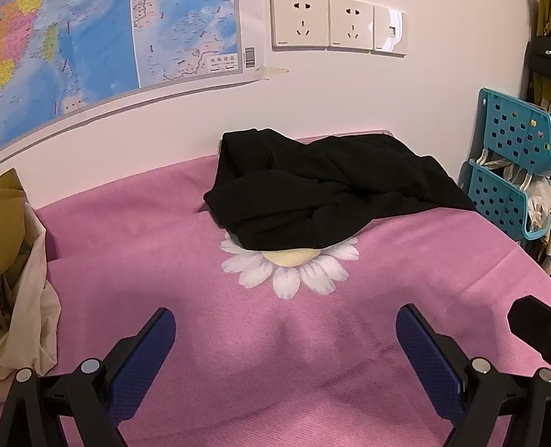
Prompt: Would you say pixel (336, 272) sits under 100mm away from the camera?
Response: no

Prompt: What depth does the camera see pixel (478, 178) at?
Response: I'd say 594mm.

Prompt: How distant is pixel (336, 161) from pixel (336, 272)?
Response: Close to 148mm.

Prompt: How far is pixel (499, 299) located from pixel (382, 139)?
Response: Approximately 307mm.

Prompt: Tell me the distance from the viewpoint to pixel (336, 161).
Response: Depth: 341mm.

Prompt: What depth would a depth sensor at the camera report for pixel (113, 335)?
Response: It's 217mm away.

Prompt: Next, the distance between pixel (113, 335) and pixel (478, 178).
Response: approx 850mm

